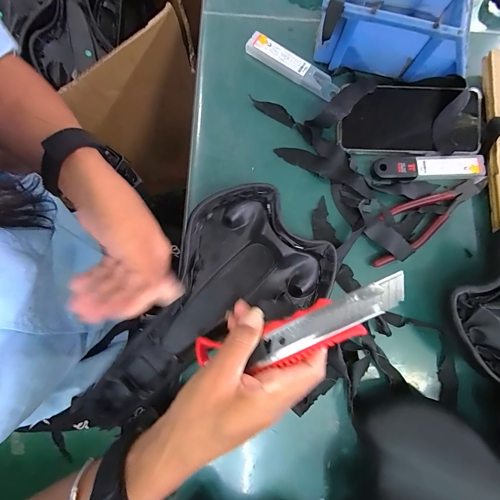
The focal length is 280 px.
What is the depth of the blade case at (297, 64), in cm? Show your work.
Edges: (248, 39), (337, 93)
True size across the view ≈ 12.5 cm
Size in pixels = √((337 - 248)² + (93 - 39)²) = 104 px
Distance from the camera = focal length × true size / size in pixels = 280 × 12.5 / 104 = 33.7 cm
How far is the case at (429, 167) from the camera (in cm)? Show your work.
Edges: (372, 169), (484, 166)
True size across the view ≈ 13.1 cm
Size in pixels = √((484 - 372)² + (169 - 166)²) = 112 px
Distance from the camera = focal length × true size / size in pixels = 280 × 13.1 / 112 = 32.8 cm
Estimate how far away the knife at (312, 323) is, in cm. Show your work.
Edges: (197, 364), (404, 296)
True size across the view ≈ 15.8 cm
Size in pixels = √((404 - 197)² + (364 - 296)²) = 218 px
Distance from the camera = focal length × true size / size in pixels = 280 × 15.8 / 218 = 20.3 cm
